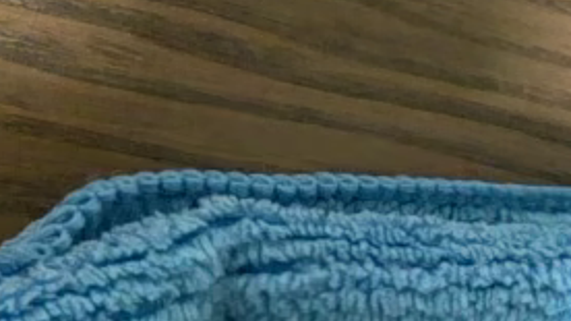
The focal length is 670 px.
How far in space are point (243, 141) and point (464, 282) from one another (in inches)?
1.45

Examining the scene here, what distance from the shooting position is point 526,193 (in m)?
0.11

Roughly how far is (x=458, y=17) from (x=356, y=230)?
3.4 cm

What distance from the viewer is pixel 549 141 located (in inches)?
4.36

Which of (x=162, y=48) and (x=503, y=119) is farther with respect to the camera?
(x=503, y=119)

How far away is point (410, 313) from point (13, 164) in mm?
57

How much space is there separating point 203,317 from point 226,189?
18 mm

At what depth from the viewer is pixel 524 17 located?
10.7 centimetres

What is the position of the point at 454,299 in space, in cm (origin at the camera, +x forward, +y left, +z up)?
(9.6, -2.3, -2.0)

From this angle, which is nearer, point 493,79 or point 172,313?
point 172,313

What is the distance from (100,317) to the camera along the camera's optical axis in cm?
7.6

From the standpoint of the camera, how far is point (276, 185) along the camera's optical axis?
0.09 meters

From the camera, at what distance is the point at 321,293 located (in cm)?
8.9

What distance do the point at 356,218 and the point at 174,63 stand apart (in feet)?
0.11

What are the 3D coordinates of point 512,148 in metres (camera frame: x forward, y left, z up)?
(0.108, -0.034, 0.001)

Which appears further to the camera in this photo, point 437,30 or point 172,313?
point 437,30

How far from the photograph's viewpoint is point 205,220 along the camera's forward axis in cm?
8.6

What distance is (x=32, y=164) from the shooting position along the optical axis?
82mm

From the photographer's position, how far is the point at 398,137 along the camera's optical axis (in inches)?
3.97

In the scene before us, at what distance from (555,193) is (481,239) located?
0.058ft

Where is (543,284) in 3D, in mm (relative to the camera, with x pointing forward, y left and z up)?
(102, -37, -18)
